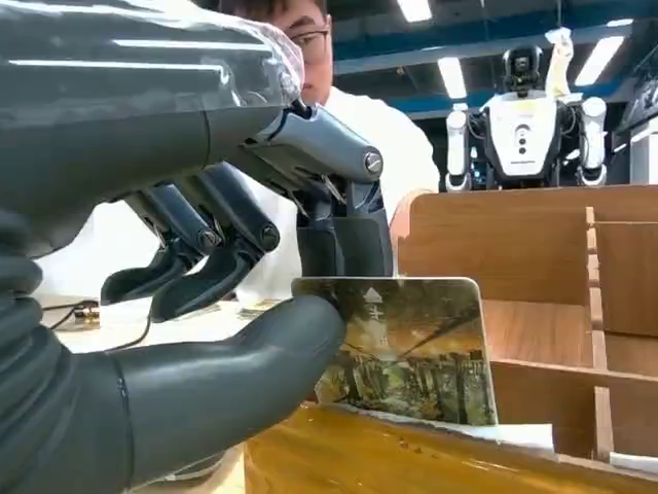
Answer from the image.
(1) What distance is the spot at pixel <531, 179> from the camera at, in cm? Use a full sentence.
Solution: The spot at pixel <531, 179> sits 191.6 cm from the camera.
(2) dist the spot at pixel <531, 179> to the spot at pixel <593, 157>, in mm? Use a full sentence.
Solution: Taking depth into account, the spot at pixel <531, 179> and the spot at pixel <593, 157> are 269 mm apart.
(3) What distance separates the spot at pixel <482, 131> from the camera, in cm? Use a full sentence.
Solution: The z-distance from the camera to the spot at pixel <482, 131> is 201.2 cm.
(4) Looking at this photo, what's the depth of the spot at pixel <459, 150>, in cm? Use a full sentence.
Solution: In this image, the depth of the spot at pixel <459, 150> is roughly 204.4 cm.
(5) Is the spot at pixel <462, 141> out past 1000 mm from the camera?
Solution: yes
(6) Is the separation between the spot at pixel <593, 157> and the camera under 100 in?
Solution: yes
